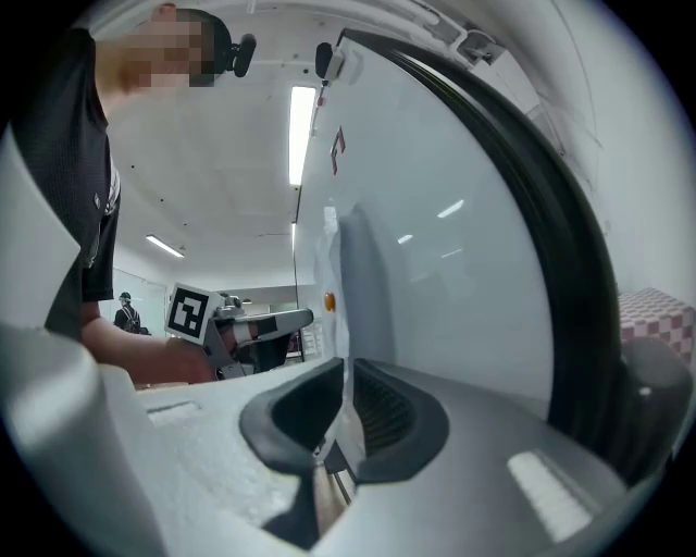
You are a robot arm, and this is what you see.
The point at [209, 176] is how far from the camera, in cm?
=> Roughly 227.5 centimeters
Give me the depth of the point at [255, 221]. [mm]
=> Roughly 3742 millimeters
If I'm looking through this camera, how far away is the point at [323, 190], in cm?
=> Roughly 27.4 centimeters
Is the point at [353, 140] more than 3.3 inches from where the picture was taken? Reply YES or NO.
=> YES
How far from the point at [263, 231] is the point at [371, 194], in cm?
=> Roughly 482.1 centimeters
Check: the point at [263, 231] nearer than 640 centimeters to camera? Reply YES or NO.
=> YES
